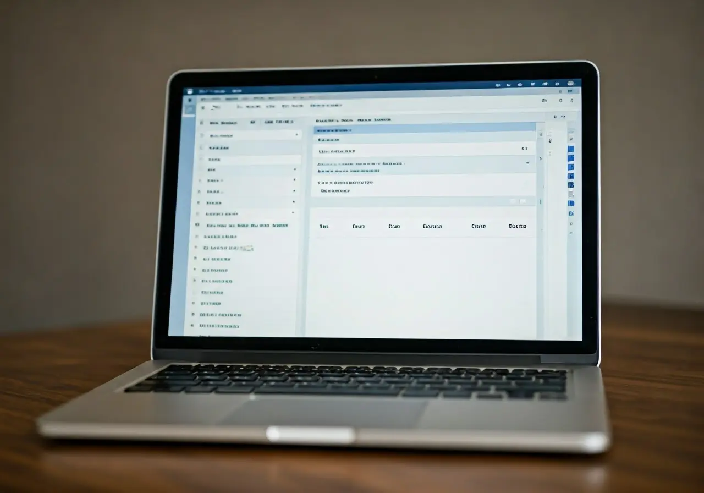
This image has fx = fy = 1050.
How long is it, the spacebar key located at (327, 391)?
~80 millimetres
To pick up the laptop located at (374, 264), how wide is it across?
~253 millimetres
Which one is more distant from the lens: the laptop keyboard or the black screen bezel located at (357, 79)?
the black screen bezel
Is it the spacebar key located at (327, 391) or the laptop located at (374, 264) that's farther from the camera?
the laptop
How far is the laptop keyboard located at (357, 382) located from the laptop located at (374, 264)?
~111 millimetres
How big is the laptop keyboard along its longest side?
~254 millimetres
